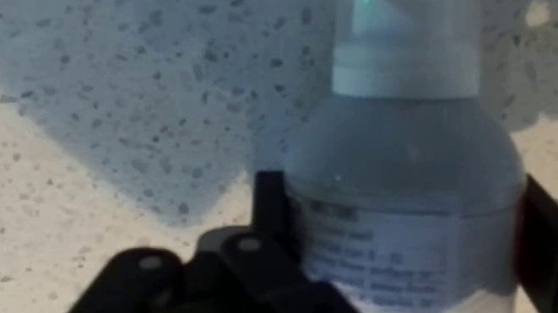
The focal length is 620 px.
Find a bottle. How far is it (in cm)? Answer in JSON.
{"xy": [403, 166], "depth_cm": 12.5}
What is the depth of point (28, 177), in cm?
16.8
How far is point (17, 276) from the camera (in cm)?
17.2
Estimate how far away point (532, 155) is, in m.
0.189
